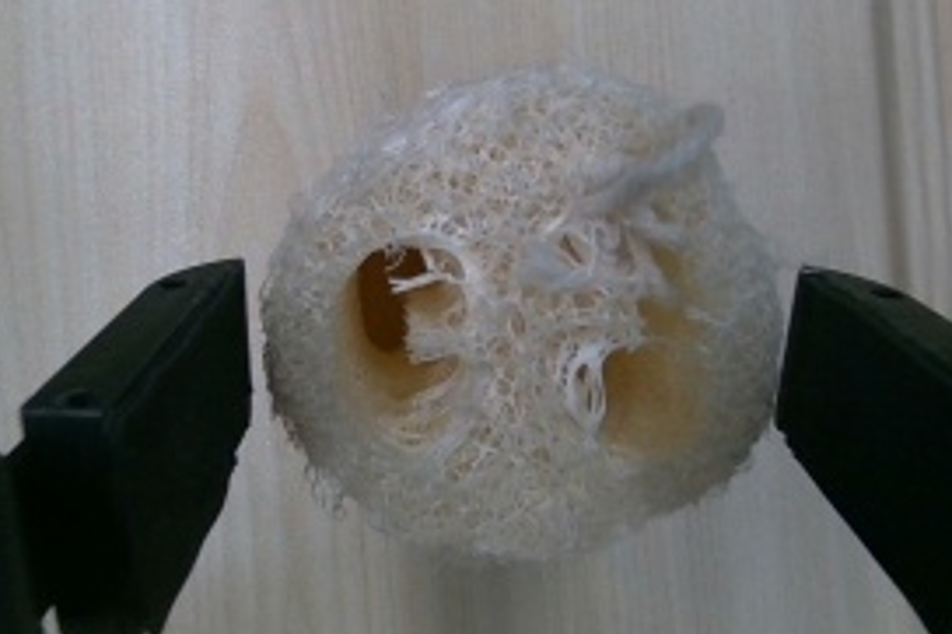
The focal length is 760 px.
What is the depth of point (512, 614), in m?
0.169
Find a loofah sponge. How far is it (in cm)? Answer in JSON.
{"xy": [519, 313], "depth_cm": 8.9}
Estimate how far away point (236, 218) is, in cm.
16.6
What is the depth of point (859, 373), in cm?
7.9
